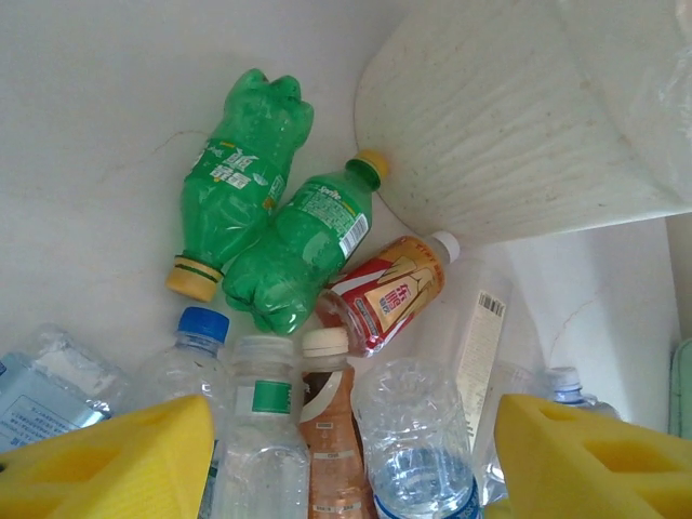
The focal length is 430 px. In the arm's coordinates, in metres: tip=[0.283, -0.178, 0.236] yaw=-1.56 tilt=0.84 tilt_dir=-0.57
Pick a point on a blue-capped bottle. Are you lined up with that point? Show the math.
Blue-capped bottle: at (188, 368)
Where the gripper would land if it went straight down: (191, 380)
Gap right in the picture ≈ -0.001 m
Gap up in the picture ≈ 0.007 m
Picture right, in the arm's axes = (cos(yaw), sin(yaw)) = (cos(-1.56), sin(-1.56)) = (0.011, -1.000)
Picture up, in the arm's axes = (-sin(yaw), cos(yaw)) = (1.000, 0.011)
Move = gap right × picture right + gap up × picture up = -0.001 × (0.011, -1.000) + 0.007 × (1.000, 0.011) = (0.007, 0.001) m
Goal = tip + move = (0.283, -0.178) + (0.007, 0.001) = (0.290, -0.177) m
Length of the move = √(0.007² + 0.001²) = 0.007 m
Lined up (within 0.02 m)? 0.007 < 0.02, so yes
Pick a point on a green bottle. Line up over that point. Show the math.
Green bottle: at (234, 186)
Where the gripper would land if it went straight down: (191, 380)
Gap right in the picture ≈ 0.013 m
Gap up in the picture ≈ 0.115 m
Picture right, in the arm's axes = (cos(yaw), sin(yaw)) = (cos(-1.56), sin(-1.56)) = (0.011, -1.000)
Picture up, in the arm's axes = (-sin(yaw), cos(yaw)) = (1.000, 0.011)
Move = gap right × picture right + gap up × picture up = 0.013 × (0.011, -1.000) + 0.115 × (1.000, 0.011) = (0.115, -0.012) m
Goal = tip + move = (0.283, -0.178) + (0.115, -0.012) = (0.398, -0.190) m
Length of the move = √(0.115² + (-0.012)²) = 0.116 m
Already lined up (within 0.02 m)? 0.116 ≥ 0.02, so no
